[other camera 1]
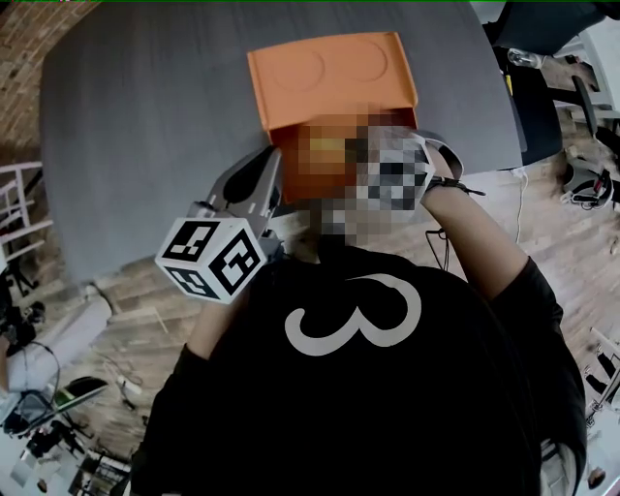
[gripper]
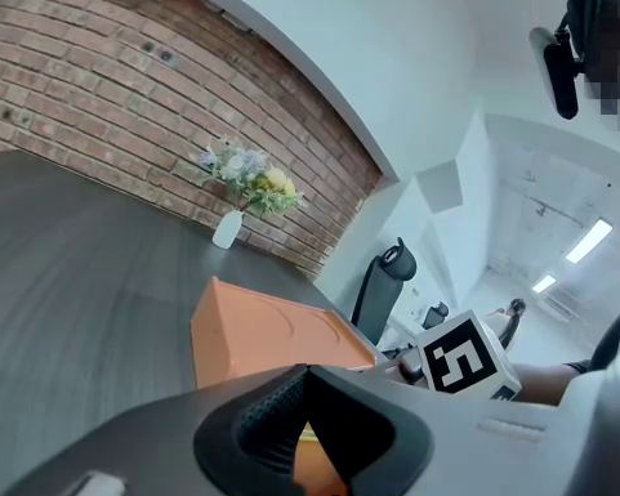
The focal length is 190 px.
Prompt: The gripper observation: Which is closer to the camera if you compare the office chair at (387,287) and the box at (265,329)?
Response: It looks like the box is nearer.

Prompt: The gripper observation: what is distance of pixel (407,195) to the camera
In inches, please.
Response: The camera is 36.7 inches from pixel (407,195).

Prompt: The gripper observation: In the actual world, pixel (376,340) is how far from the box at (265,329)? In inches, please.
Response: I get 40.0 inches.

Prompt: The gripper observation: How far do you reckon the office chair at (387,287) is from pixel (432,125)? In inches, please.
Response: Somewhere around 35.1 inches.

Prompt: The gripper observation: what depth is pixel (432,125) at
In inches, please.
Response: Around 34.3 inches.

